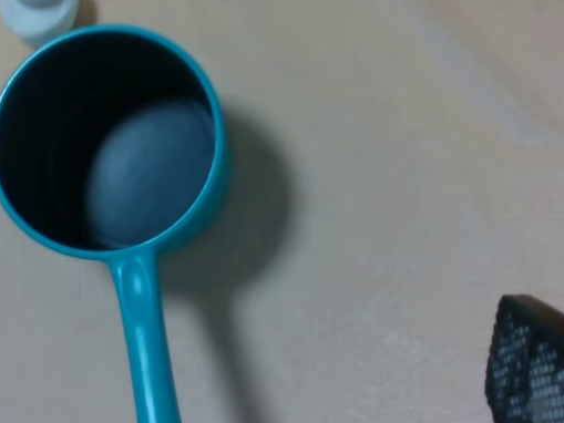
Question: Should a hand pushing the saucepan located at <105, 136> toward the gripper rest on its right side, camera's view?
Answer: No.

Question: With y growing downward, would a filter keeping objects whose y is smaller than the y of the handle located at <146, 352> keep the saucepan located at <105, 136>?
Answer: Yes.

Question: Judged from the camera's view, is the sentence 'the saucepan located at <105, 136> is not on the gripper's left' false or true?
Answer: False.

Question: To look directly at the handle located at <146, 352>, should a person facing the camera head-on turn left or right?
Answer: Right.

Question: After mirroring the image top-to-bottom, which would appear higher, the handle located at <146, 352> or the saucepan located at <105, 136>?
Answer: The handle.

